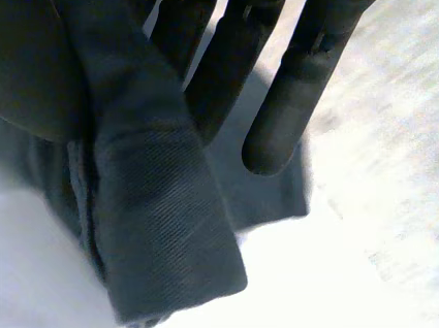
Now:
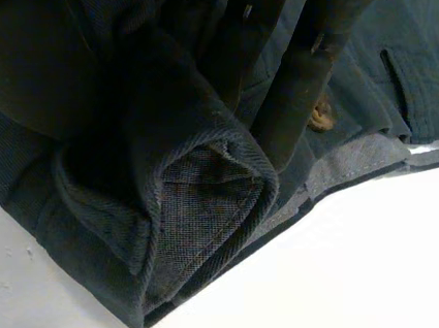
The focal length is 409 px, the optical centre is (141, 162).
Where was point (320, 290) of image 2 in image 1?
out of view
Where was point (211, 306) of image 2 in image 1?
out of view
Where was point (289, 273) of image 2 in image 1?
out of view
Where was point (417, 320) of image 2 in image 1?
out of view
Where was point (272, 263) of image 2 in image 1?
out of view
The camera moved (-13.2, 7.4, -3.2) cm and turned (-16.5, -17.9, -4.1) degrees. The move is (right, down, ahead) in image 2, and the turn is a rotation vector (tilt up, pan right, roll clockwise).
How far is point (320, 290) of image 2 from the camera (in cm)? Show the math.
Same point in image 1: out of view, so can't triangulate
Estimated depth ≈ 16.5 cm
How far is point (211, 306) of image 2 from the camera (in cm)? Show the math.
Same point in image 1: out of view, so can't triangulate
Estimated depth ≈ 13.9 cm
